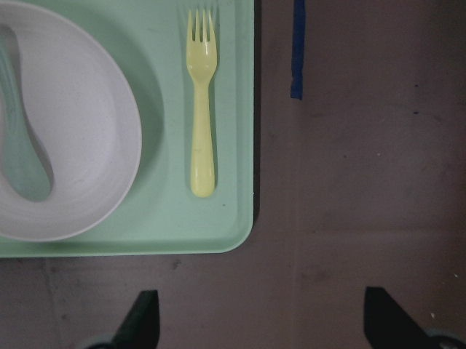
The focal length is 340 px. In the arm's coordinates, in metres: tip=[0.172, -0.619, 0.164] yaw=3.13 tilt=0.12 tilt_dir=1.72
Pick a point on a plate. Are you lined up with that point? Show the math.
Plate: at (81, 108)
Going straight down, the gripper lands at: (244, 198)
Gap right in the picture ≈ -0.139 m
Gap up in the picture ≈ 0.086 m
Picture right, in the arm's axes = (cos(yaw), sin(yaw)) = (cos(3.13), sin(3.13)) = (-1.000, 0.012)
Picture up, in the arm's axes = (-sin(yaw), cos(yaw)) = (-0.012, -1.000)
Move = gap right × picture right + gap up × picture up = -0.139 × (-1.000, 0.012) + 0.086 × (-0.012, -1.000) = (0.138, -0.088) m
Goal = tip + move = (0.172, -0.619) + (0.138, -0.088) = (0.310, -0.707) m
Distance to move = √(0.138² + (-0.088)²) = 0.164 m
Lined up (within 0.02 m)? 0.164 ≥ 0.02, so no
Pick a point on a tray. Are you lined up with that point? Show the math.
Tray: at (161, 218)
Going straight down, the gripper lands at: (244, 198)
Gap right in the picture ≈ -0.081 m
Gap up in the picture ≈ -0.019 m
Picture right, in the arm's axes = (cos(yaw), sin(yaw)) = (cos(3.13), sin(3.13)) = (-1.000, 0.012)
Picture up, in the arm's axes = (-sin(yaw), cos(yaw)) = (-0.012, -1.000)
Move = gap right × picture right + gap up × picture up = -0.081 × (-1.000, 0.012) + (-0.019) × (-0.012, -1.000) = (0.081, 0.018) m
Goal = tip + move = (0.172, -0.619) + (0.081, 0.018) = (0.253, -0.601) m
Distance to move = √(0.081² + 0.018²) = 0.083 m
Lined up (within 0.02 m)? 0.083 ≥ 0.02, so no
